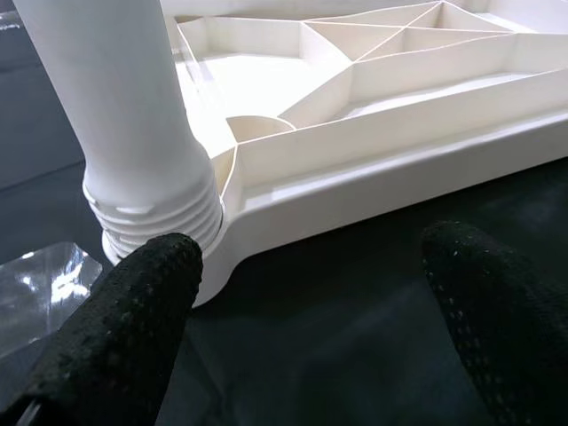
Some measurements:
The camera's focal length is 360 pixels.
(1) Who is nearer to the camera, the surface at 268,58 or the surface at 331,234?
Solution: the surface at 331,234
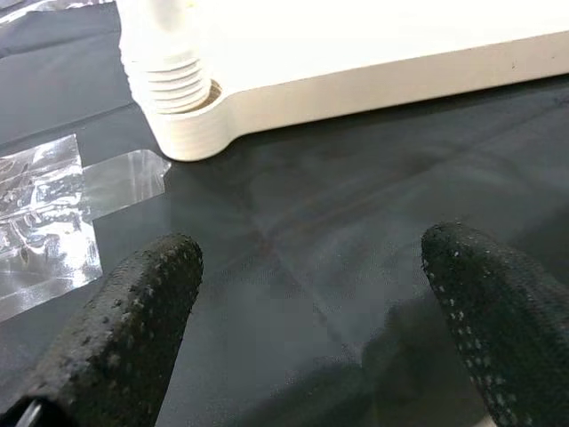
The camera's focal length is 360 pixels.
(2) Who is nearer to the camera, the surface at 371,338 or the surface at 54,159?
Solution: the surface at 371,338
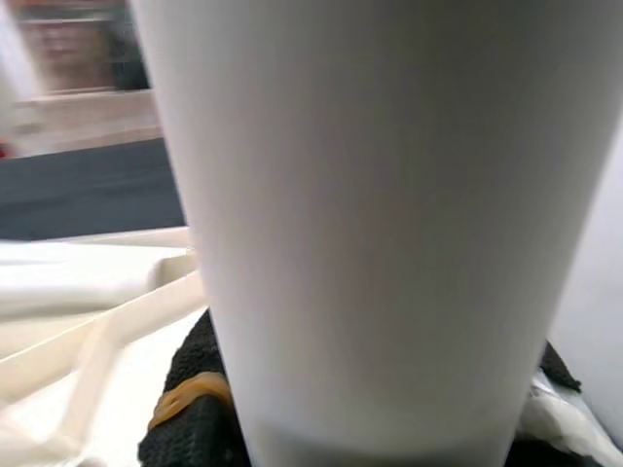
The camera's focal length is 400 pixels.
(3) Who is nearer to the camera, the surface at 458,427 or the surface at 11,309?
Solution: the surface at 458,427
